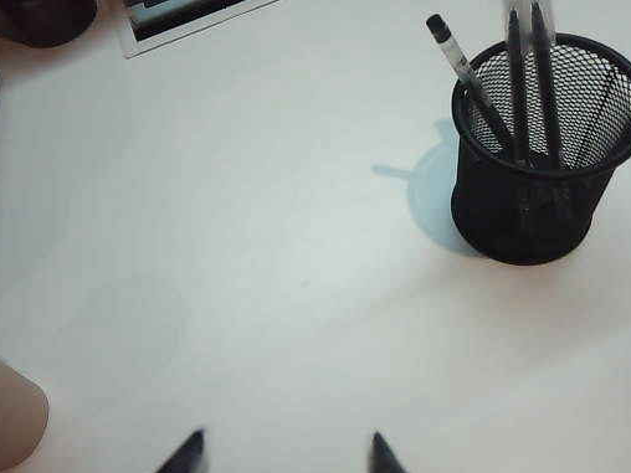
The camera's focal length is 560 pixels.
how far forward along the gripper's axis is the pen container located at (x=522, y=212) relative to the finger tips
Approx. 19.8 centimetres.
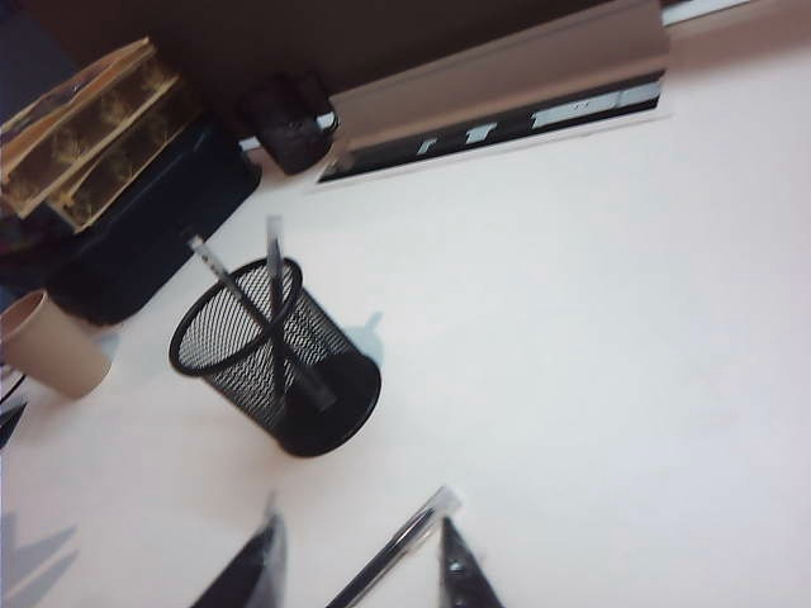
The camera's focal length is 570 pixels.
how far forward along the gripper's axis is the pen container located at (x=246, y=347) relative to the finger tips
Approx. 17.8 centimetres.
